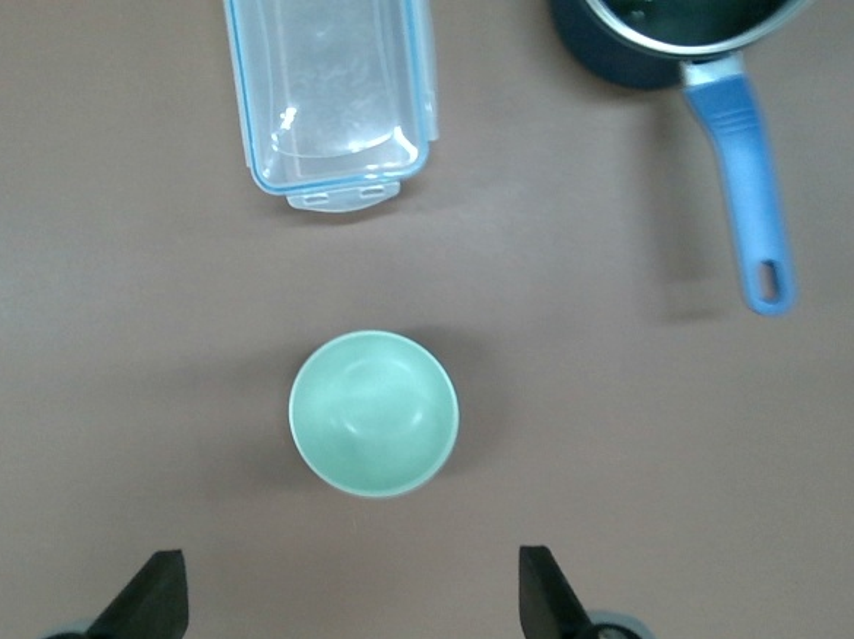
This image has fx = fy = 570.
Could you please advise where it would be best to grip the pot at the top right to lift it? By its blue handle
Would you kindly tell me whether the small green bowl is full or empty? Empty
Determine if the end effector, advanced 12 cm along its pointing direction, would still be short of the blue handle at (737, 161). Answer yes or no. Yes
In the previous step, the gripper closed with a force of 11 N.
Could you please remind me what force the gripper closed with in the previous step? 11 N
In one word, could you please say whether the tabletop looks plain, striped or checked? Plain
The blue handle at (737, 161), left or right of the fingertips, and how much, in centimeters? Right by 23.4 cm
